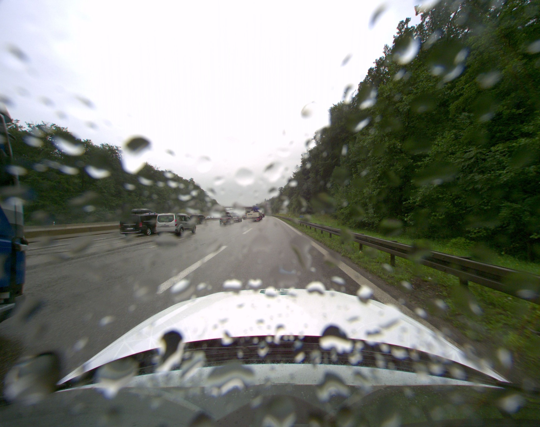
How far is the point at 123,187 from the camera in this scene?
78.7 metres

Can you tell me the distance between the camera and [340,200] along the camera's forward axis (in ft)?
80.0

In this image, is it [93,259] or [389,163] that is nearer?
[93,259]

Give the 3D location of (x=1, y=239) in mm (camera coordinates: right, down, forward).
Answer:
(-3542, 349, 2626)

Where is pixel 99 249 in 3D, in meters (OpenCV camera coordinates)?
(-8.75, 1.83, 10.17)

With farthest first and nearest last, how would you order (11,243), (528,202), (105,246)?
(105,246)
(528,202)
(11,243)

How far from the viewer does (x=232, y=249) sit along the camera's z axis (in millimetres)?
8863

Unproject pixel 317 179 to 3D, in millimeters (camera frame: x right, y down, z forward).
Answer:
(12135, -9015, 55917)

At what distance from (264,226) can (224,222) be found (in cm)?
1127

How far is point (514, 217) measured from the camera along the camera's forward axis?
657 cm

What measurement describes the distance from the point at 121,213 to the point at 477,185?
87.0 metres

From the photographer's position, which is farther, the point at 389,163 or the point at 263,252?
the point at 389,163

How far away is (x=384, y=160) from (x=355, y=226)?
9.54m

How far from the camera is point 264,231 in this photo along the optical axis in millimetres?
17149

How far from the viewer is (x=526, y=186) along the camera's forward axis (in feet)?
22.1

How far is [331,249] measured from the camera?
836 centimetres

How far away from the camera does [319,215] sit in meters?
52.1

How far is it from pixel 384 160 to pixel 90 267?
15.1 metres

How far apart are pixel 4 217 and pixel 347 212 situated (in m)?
20.9

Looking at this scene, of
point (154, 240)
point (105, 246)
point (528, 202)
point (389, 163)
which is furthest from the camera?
point (154, 240)

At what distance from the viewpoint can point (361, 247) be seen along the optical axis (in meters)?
7.34

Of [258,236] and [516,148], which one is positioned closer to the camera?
[516,148]

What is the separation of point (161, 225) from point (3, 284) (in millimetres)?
13281
